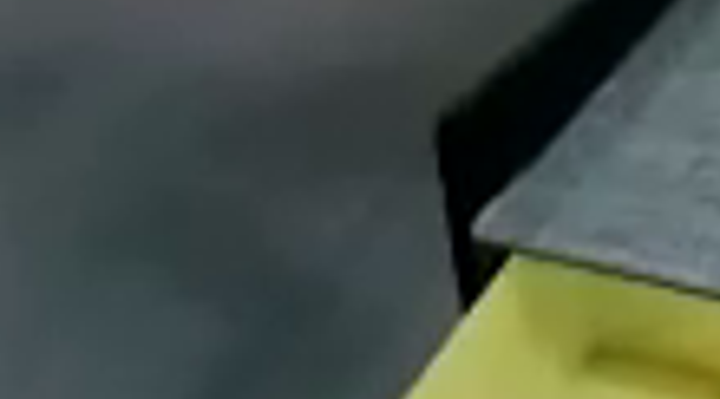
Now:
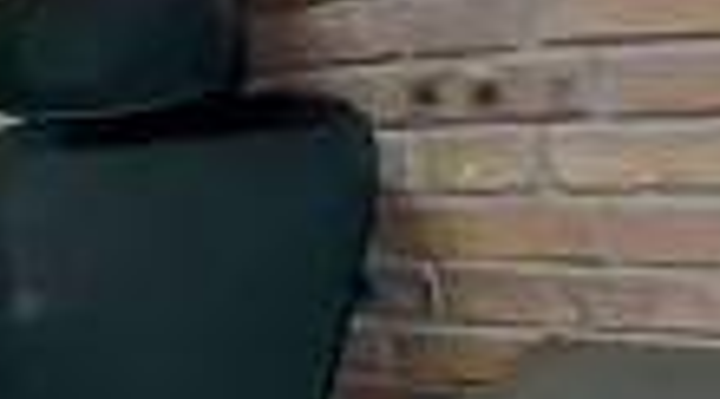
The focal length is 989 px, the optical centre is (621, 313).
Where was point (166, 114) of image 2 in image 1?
out of view
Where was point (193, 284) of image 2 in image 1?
out of view
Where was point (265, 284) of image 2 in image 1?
out of view
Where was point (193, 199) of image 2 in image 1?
out of view
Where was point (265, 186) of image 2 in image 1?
out of view
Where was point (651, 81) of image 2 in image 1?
out of view
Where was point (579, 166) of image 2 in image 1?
out of view
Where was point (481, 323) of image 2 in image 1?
out of view
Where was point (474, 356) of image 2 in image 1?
out of view
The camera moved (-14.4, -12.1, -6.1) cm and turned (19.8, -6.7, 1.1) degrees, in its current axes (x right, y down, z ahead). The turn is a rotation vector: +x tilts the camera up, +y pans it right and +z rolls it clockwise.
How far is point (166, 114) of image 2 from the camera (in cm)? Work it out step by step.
Match in image 1: out of view, so can't triangulate
Estimated depth: about 81.4 cm
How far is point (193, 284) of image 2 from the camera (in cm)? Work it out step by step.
Match in image 1: out of view, so can't triangulate
Estimated depth: about 77.8 cm
